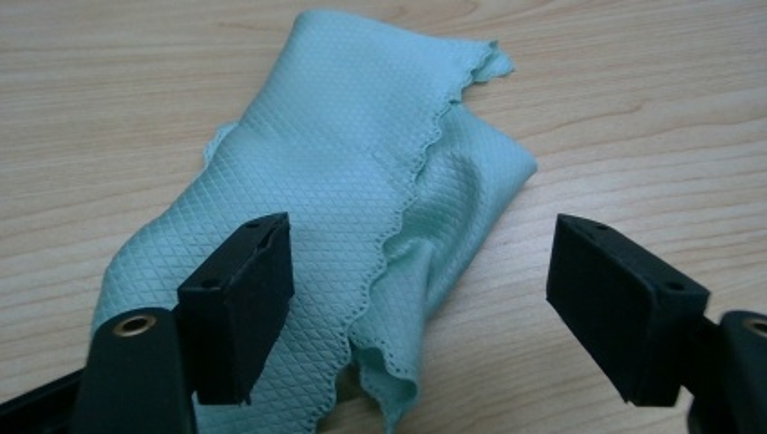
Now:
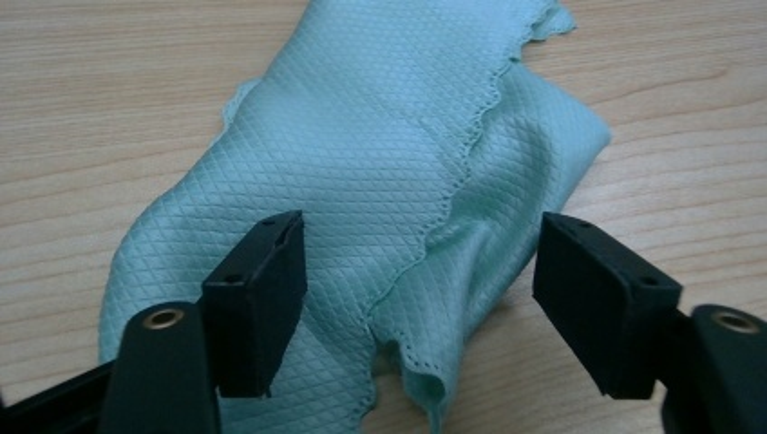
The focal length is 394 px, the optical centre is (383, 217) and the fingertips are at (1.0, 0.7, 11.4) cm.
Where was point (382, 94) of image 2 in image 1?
[340, 134]
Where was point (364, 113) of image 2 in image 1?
[325, 149]
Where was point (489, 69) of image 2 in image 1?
[432, 110]
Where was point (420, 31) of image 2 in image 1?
[374, 79]
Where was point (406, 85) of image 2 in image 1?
[361, 125]
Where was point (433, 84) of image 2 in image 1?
[384, 123]
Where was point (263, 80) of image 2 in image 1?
[239, 124]
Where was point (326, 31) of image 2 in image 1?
[292, 82]
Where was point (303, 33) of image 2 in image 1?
[272, 84]
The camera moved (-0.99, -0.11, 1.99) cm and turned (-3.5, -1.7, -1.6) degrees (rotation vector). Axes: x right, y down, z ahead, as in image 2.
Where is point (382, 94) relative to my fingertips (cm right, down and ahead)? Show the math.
Same point in image 1: (340, 134)
Lens distortion: small
Without the rotation = (340, 134) rotated by (3.5, 1.7, 1.6) degrees = (354, 108)
Parallax in x = 354 - 382 = -28 px
Pixels from centre = 354 - 383 = -29 px
Depth = (focal length · move right - pixels from centre · move ahead) / parallax = (394 · (-0.99) - (-29) · 1.99) / (-28) = (-390.06 - (-57.71)) / (-28) = -332.35 / (-28) = 11.9 cm
Right of the camera = (x - centre x) · depth / focal length = (382 - 383) · 11.9 / 394 = 0.0 cm
Down from the camera = (y - centre y) · depth / focal length = (94 - 217) · 11.9 / 394 = -3.7 cm
From the fingertips = (right, down, depth) - fingertips = (0.0, -3.7, 11.9) - (1.0, 0.7, 11.4) = (-1.0, -4.4, 0.5) cm
Between the fingers? no
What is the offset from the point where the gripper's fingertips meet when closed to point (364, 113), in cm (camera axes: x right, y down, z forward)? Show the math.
Same point in image 1: (325, 149)
Lens distortion: small
Without the rotation = (325, 149) rotated by (3.5, 1.7, 1.6) degrees = (339, 123)
Parallax in x = 339 - 364 = -25 px
Pixels from centre = 339 - 383 = -44 px
Depth = (focal length · move right - pixels from centre · move ahead) / parallax = (394 · (-0.99) - (-44) · 1.99) / (-25) = (-390.06 - (-87.56)) / (-25) = -302.5 / (-25) = 12.1 cm
Right of the camera = (x - centre x) · depth / focal length = (364 - 383) · 12.1 / 394 = -0.6 cm
Down from the camera = (y - centre y) · depth / focal length = (113 - 217) · 12.1 / 394 = -3.2 cm
From the fingertips = (right, down, depth) - fingertips = (-0.6, -3.2, 12.1) - (1.0, 0.7, 11.4) = (-1.6, -3.9, 0.7) cm
Between the fingers? no
